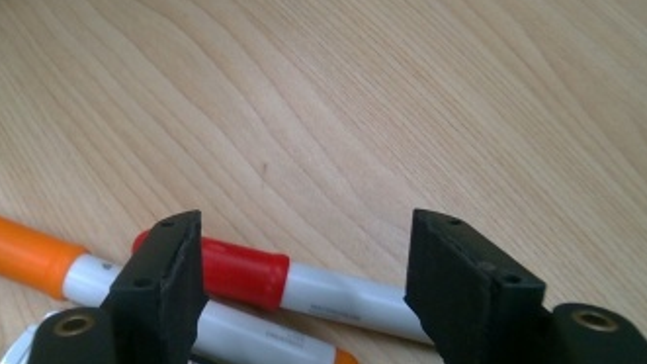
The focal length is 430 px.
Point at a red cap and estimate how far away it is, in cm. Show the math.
Position in the image: (245, 273)
Opposite edges: (235, 300), (247, 247)
Span in the image = sqrt((247 - 235)^2 + (300 - 247)^2) = 54 px
Real span ≈ 1.7 cm
Depth = focal length * real span / span in the image = 430 * 1.7 / 54 = 13.5 cm
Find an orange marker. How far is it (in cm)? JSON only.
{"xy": [40, 261], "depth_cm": 12.5}
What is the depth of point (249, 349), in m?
0.122
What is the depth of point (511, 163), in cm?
16.2
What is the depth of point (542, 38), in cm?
18.4
